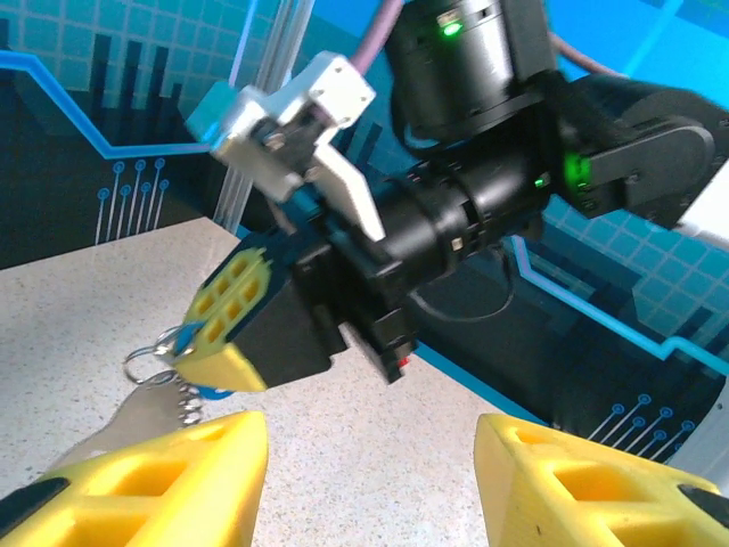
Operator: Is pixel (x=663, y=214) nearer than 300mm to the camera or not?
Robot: yes
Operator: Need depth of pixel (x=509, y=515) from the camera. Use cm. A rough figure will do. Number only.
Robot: 7
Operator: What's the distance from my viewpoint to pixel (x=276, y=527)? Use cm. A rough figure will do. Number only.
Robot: 42
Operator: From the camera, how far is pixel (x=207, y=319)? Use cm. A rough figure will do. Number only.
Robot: 20
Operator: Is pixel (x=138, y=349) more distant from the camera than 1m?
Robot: no
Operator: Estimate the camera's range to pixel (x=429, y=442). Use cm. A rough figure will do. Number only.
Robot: 60
